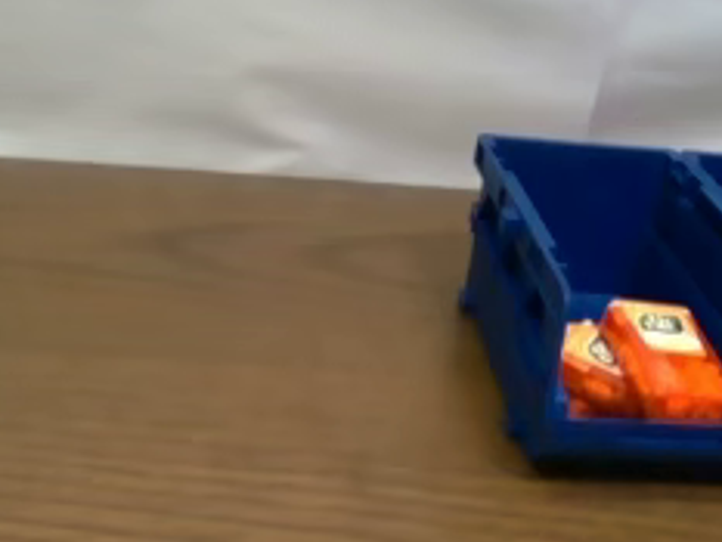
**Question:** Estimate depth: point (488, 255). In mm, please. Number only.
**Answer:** 455

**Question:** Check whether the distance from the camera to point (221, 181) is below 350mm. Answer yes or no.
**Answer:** no

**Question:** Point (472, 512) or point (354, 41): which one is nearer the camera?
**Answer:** point (472, 512)

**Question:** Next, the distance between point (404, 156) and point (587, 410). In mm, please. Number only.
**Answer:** 249

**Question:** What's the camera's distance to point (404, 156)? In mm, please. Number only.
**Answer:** 603

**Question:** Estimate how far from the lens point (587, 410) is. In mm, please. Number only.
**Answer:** 394

